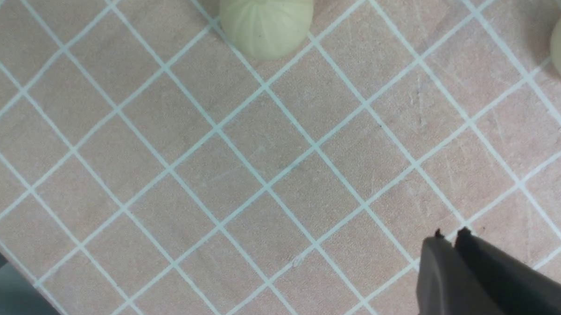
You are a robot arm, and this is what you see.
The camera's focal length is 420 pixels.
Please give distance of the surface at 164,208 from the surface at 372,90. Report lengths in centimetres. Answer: 15.2 centimetres
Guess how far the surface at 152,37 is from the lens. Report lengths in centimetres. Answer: 26.8 centimetres
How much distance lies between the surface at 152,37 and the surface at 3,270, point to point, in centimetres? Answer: 18.8 centimetres
